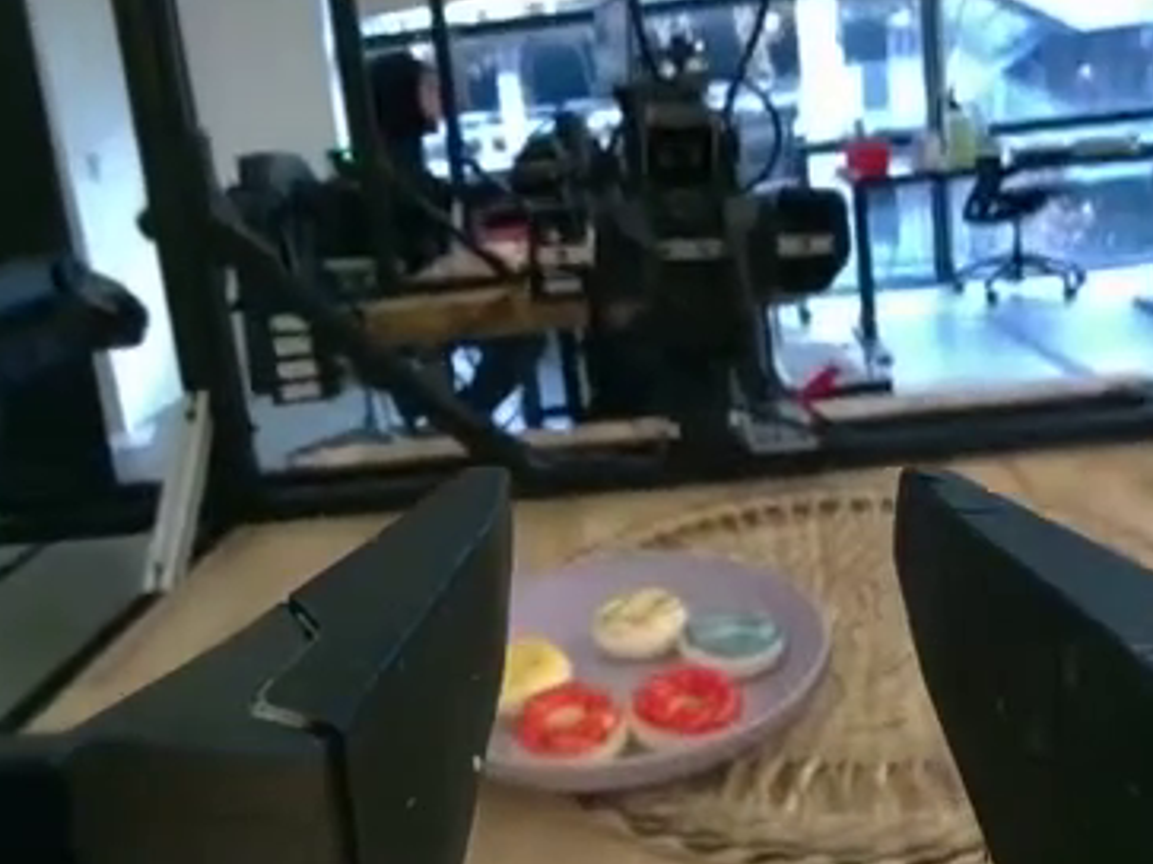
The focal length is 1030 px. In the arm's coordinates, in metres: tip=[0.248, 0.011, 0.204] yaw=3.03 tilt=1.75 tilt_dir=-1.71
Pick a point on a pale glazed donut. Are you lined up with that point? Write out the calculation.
Pale glazed donut: pixel (643, 617)
Where the gripper would land, going straight down: below the picture
Gap right in the picture ≈ -0.031 m
Gap up in the picture ≈ 0.378 m
Picture right, in the arm's axes = (cos(yaw), sin(yaw)) = (cos(3.03), sin(3.03)) = (-0.994, 0.111)
Picture up, in the arm's axes = (-sin(yaw), cos(yaw)) = (-0.111, -0.994)
Move = gap right · picture right + gap up · picture up = -0.031 · (-0.994, 0.111) + 0.378 · (-0.111, -0.994) = (-0.011, -0.379) m
Target = tip + move = (0.248, 0.011) + (-0.011, -0.379) = (0.237, -0.368) m
Length of the move = √((-0.011)² + (-0.379)²) = 0.379 m
Lined up (within 0.02 m)? 0.379 ≥ 0.02, so no
